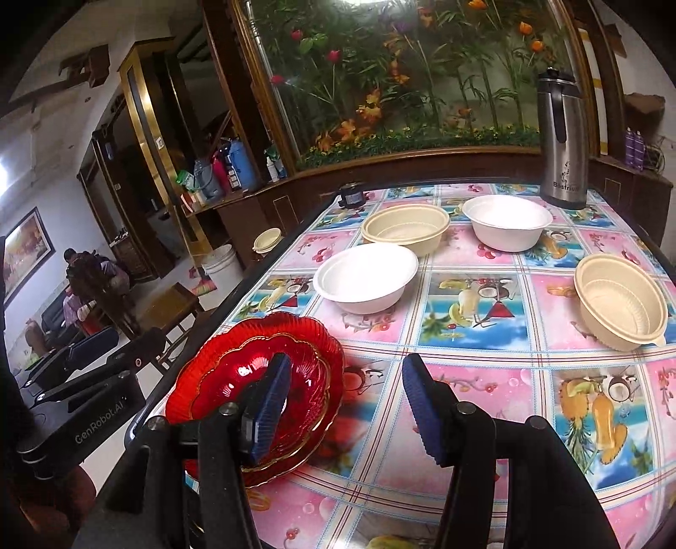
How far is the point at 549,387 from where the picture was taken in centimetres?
17.2

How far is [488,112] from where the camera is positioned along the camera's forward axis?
939 mm

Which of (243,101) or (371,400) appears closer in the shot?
(371,400)

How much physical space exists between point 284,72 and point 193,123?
1.134m

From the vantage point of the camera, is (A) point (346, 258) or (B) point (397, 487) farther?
(A) point (346, 258)

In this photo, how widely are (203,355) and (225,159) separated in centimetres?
183.9

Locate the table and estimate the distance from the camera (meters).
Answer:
[473,371], 0.218 meters

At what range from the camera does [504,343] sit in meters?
0.229

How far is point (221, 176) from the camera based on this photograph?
66.86 inches

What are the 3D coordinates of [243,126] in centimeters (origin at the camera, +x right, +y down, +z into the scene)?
(-64.3, -104.8, 132.3)

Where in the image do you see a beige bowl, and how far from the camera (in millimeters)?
[405, 226], 458 millimeters

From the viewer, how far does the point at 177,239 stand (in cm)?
348.7

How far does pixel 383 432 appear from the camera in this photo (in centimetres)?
19.8

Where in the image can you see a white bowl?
(366,276)

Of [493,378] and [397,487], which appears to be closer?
[397,487]

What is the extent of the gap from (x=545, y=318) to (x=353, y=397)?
231 mm

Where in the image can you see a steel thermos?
(562, 139)

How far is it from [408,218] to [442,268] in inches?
5.63

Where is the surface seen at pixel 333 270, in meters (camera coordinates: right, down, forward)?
(-0.015, -0.027, 0.355)

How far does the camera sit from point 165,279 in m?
3.023

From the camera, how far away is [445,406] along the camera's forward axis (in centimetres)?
8.0

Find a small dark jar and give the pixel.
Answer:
[350,196]
